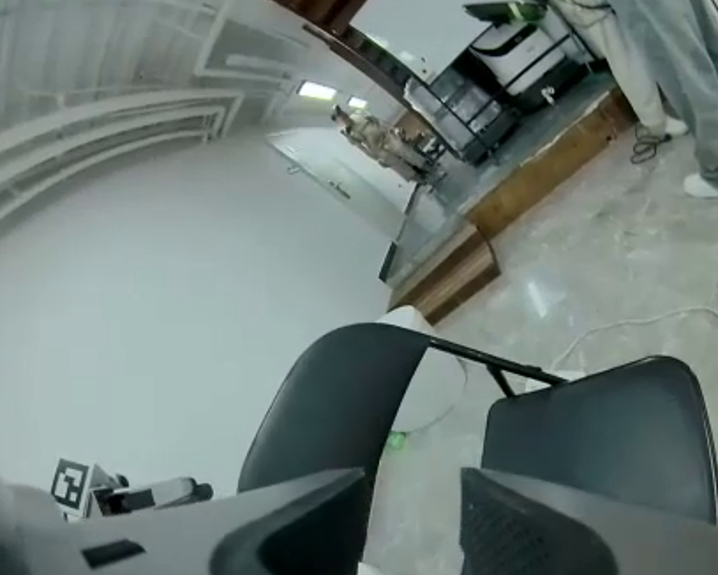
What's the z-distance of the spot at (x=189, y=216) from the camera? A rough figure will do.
1.8 metres.
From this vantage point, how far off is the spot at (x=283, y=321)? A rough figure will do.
Somewhere near 1.7 metres.
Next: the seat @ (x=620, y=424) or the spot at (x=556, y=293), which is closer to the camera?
It looks like the seat @ (x=620, y=424) is nearer.
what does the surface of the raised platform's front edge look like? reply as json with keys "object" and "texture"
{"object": "platform front edge", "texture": "brown wood-like"}
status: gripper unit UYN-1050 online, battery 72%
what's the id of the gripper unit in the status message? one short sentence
the gripper unit's id is UYN-1050.
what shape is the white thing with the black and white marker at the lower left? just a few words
cube-like, with flat square faces
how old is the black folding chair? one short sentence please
i can't tell the chair's age from a photo.
